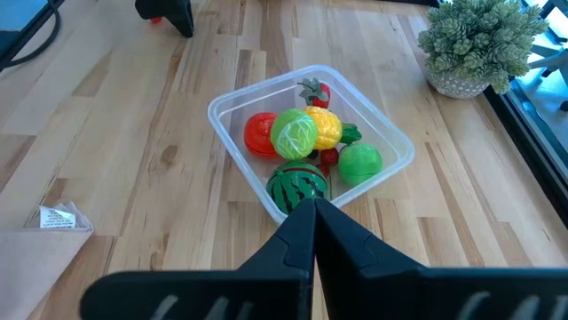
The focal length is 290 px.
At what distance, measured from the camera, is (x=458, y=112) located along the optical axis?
47.3cm

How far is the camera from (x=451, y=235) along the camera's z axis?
336 millimetres

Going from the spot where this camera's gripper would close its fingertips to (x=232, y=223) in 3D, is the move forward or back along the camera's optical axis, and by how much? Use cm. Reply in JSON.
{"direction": "forward", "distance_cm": 20.6}

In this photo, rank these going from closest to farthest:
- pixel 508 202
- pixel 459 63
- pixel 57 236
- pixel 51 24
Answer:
pixel 57 236, pixel 508 202, pixel 459 63, pixel 51 24

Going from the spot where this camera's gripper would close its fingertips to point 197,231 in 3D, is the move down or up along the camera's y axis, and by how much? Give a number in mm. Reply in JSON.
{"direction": "down", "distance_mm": 56}

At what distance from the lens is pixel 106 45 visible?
0.48 metres

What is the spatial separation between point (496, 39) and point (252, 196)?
38.3cm

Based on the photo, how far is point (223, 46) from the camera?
1.677 feet

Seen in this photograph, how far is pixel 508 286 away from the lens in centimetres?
3.4

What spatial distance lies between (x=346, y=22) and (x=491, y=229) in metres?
0.48

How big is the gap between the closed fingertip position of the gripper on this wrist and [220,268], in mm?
211

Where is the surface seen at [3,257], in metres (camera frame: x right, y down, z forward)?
(-0.240, 0.081, 0.242)

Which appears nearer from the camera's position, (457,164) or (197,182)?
(197,182)

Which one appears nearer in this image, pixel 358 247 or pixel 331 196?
pixel 358 247

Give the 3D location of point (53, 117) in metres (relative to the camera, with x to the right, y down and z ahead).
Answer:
(-0.307, -0.058, 0.375)

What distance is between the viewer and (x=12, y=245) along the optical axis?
0.25 metres

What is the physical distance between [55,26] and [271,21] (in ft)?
1.26

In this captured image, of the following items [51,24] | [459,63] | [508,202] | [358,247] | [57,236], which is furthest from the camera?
[51,24]

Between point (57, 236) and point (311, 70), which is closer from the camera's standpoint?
point (57, 236)

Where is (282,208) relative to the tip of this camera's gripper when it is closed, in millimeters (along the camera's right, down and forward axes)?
(-14, 26, 165)

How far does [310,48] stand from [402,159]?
1.077ft

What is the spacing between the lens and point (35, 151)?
34.1cm

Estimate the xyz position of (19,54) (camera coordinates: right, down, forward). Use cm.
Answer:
(-41.1, -16.5, 43.8)

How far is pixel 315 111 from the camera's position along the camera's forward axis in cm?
33.9

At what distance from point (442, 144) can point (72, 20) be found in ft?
2.19

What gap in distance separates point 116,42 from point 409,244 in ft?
1.80

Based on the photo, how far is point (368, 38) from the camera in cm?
58.3
